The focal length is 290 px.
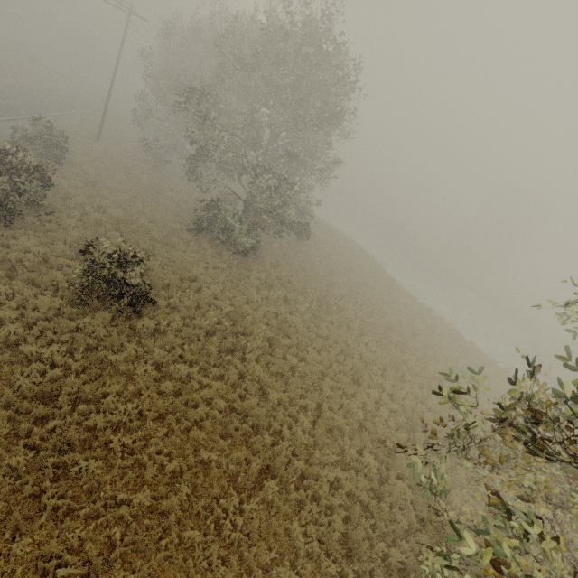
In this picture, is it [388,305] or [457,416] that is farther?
[388,305]

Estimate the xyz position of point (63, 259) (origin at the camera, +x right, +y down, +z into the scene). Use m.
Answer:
(-9.87, -1.29, 12.66)

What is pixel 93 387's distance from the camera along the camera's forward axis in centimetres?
873

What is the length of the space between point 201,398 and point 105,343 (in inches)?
152

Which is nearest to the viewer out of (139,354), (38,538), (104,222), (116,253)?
(38,538)

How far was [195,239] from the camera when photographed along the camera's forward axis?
20.4m

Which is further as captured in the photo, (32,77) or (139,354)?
(32,77)

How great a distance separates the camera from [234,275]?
17.9 metres

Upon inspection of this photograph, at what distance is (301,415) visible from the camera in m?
10.7

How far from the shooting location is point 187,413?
9.21 meters

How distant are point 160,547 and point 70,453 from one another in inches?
122

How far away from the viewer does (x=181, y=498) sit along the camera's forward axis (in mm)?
7469

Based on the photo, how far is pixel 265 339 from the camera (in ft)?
44.7

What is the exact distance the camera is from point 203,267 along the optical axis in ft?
57.7

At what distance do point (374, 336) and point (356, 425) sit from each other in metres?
8.19

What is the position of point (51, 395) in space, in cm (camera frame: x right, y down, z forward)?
(-660, 295, 805)

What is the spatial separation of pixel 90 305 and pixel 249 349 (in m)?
6.66

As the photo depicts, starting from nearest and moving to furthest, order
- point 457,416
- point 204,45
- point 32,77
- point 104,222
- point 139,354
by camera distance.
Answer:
point 139,354
point 457,416
point 104,222
point 204,45
point 32,77

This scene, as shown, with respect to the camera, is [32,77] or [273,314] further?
[32,77]
